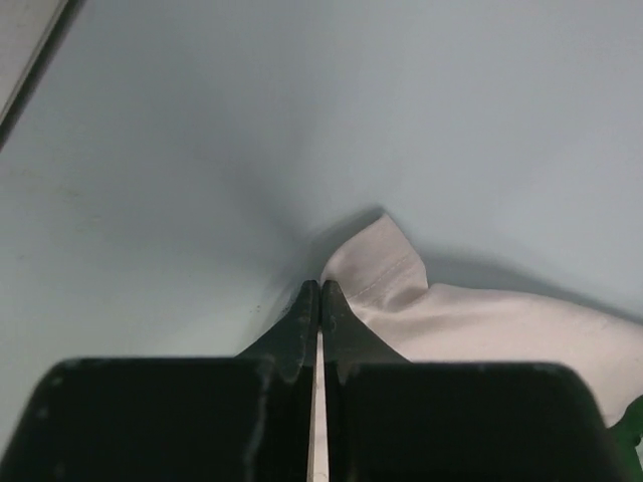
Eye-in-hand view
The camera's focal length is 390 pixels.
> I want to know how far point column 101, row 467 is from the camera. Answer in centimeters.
~2.9 cm
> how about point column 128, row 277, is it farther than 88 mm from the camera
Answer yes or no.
Yes
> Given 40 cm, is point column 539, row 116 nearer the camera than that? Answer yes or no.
Yes
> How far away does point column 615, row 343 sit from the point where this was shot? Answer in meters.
~0.291 m
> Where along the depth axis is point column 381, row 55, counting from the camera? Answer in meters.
~0.125 m
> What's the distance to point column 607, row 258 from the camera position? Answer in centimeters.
~23.6 cm
